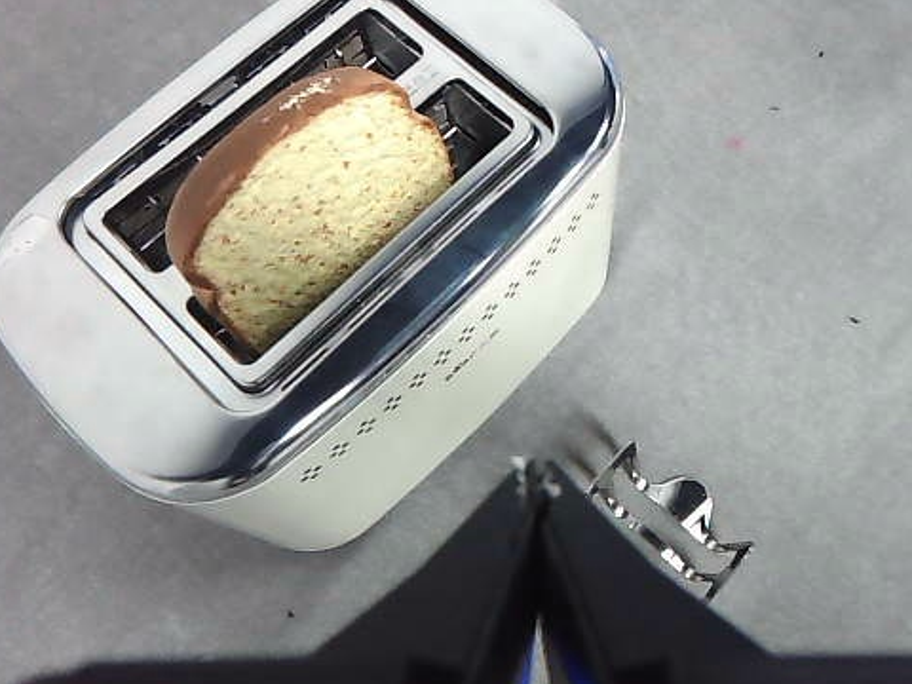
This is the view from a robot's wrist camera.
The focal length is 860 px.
* **width (the big boxy cream-beige toaster):** 25 cm
